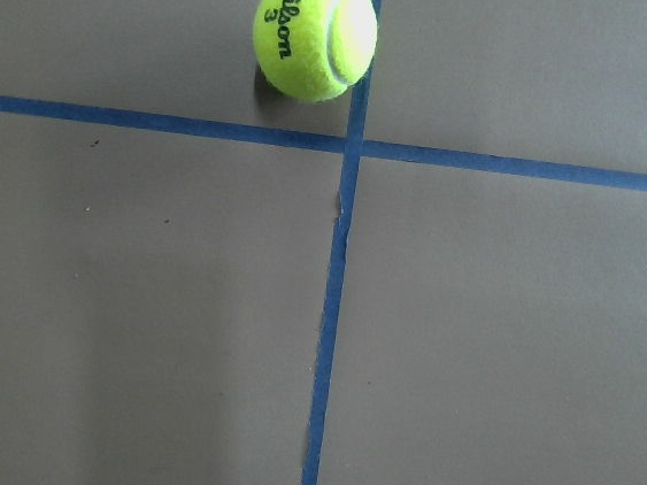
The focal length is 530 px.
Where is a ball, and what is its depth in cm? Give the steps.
Pixel: (315, 23)
Opposite edges: (253, 40), (376, 40)
Apparent span = 376 − 253 = 123 px
Actual span ≈ 6.4 cm
Depth = focal length × actual span / apparent span = 530 × 6.4 / 123 = 27.6 cm
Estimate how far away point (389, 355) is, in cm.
33.8
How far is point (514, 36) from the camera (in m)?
0.32
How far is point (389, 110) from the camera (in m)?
0.33
